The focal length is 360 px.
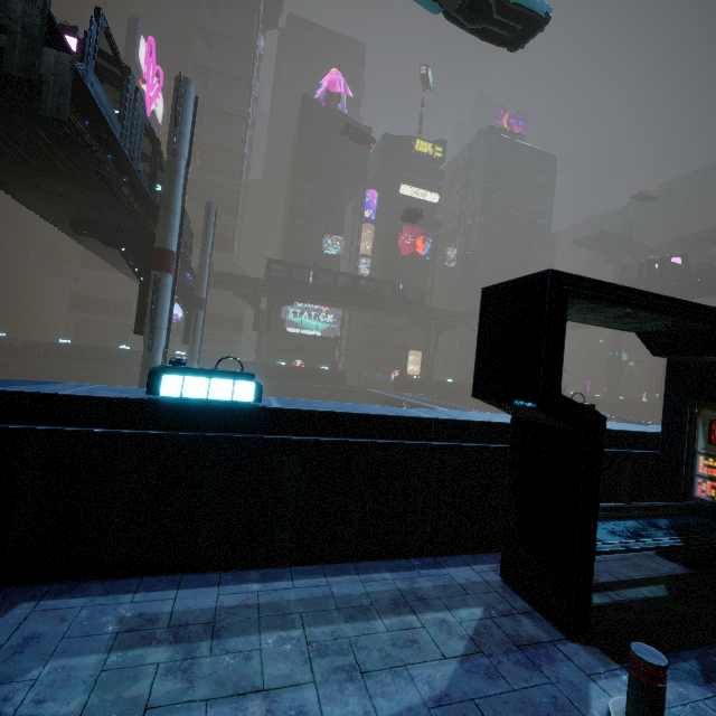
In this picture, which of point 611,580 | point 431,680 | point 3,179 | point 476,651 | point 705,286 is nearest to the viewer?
point 431,680

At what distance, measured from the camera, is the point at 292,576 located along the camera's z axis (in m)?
4.39

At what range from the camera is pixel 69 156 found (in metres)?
10.8

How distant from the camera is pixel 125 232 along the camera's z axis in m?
16.5

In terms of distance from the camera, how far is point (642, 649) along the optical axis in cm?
289

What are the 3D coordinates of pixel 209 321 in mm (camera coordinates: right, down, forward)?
(-23615, -5792, 57031)

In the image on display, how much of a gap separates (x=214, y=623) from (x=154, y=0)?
81704mm

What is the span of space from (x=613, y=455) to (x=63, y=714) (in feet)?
25.0

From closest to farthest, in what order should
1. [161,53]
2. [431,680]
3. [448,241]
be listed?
[431,680]
[161,53]
[448,241]

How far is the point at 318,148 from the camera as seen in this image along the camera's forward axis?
58.4m

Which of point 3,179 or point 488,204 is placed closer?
point 3,179

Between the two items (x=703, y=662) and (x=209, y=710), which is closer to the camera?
(x=209, y=710)

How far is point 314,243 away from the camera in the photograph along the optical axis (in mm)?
58812

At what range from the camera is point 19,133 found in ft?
32.4

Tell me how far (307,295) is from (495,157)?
47.9 metres

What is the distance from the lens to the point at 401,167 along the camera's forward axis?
203ft

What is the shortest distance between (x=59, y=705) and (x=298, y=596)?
2075mm

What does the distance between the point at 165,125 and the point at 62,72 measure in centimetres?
5963

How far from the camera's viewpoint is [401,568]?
15.8 ft

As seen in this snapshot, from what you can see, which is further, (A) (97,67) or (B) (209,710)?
(A) (97,67)

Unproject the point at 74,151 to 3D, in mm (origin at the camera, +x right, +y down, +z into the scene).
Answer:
(-8306, -6045, 10484)

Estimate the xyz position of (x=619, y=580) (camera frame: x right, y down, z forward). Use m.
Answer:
(3.74, 3.18, 5.12)

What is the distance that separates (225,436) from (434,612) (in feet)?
10.2
